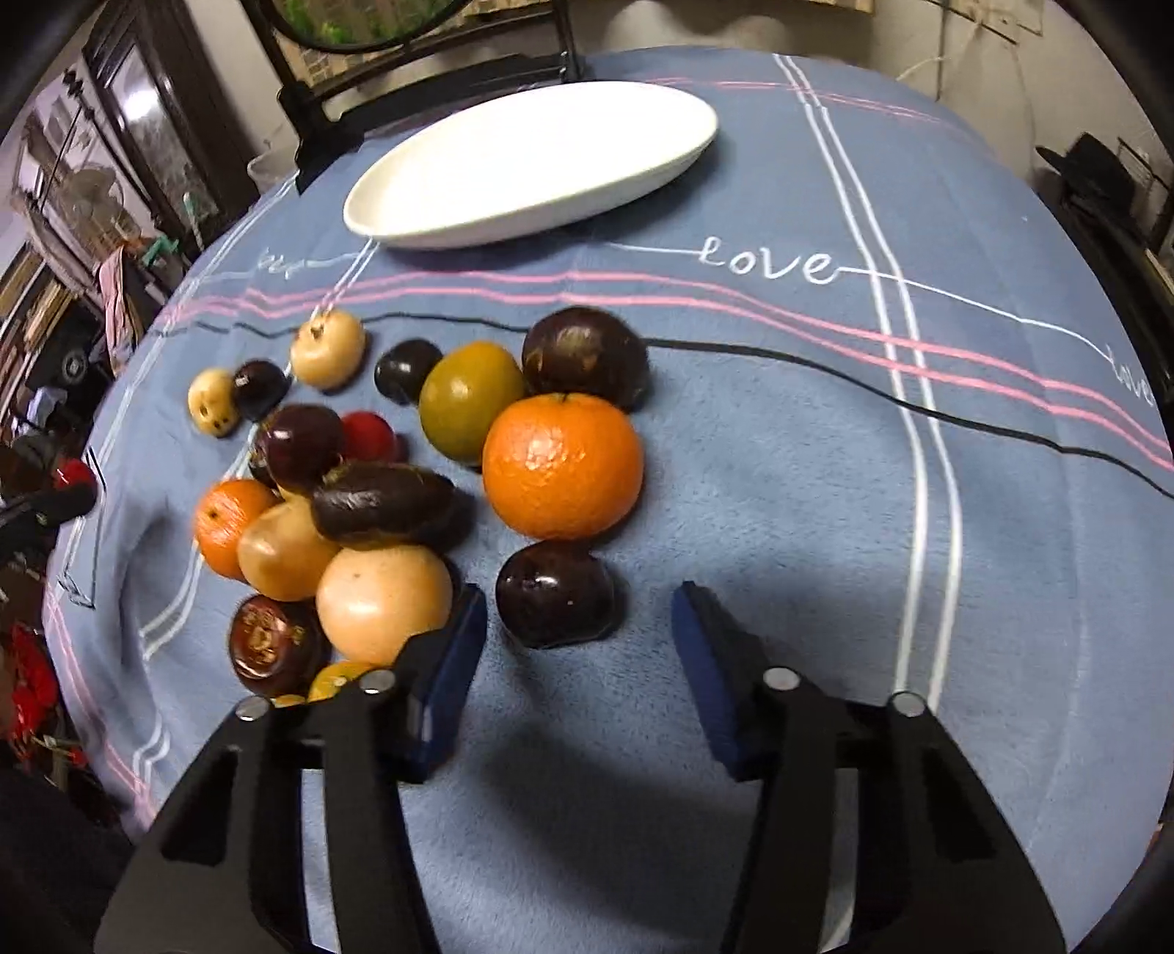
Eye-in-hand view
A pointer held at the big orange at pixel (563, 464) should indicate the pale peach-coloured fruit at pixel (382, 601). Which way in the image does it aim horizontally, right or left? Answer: Left
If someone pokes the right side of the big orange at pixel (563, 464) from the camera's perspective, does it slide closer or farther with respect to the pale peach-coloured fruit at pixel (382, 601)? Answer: Closer
